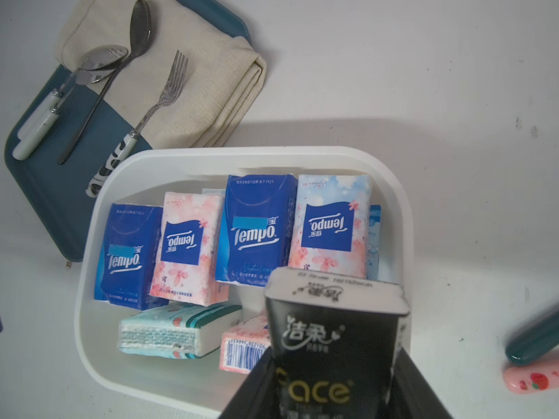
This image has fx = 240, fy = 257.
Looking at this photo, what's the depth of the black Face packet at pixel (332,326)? The camera is separated from the black Face packet at pixel (332,326) by 0.060 m.
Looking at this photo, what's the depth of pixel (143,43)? The camera is separated from pixel (143,43) by 0.293 m.
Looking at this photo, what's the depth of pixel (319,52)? The camera is separated from pixel (319,52) by 0.241 m.
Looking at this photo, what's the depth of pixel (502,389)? The camera is separated from pixel (502,389) by 0.147 m.
